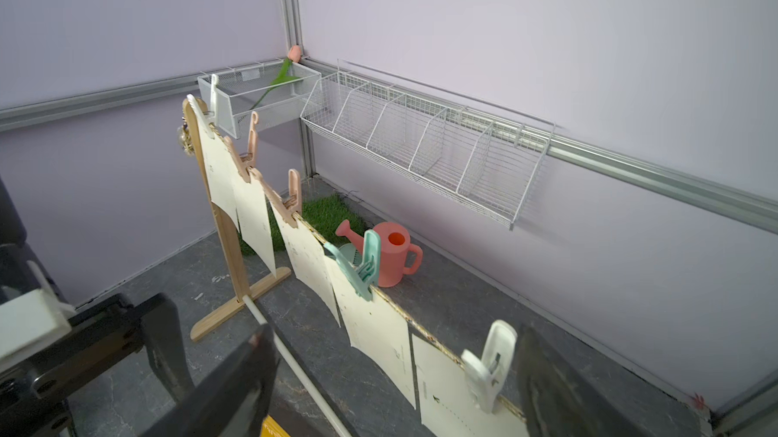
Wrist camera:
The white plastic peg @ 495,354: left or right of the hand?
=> right
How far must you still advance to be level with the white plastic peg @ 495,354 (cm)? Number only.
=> 3.8
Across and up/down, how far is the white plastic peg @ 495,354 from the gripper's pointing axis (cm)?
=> right: 5.5 / down: 6.2
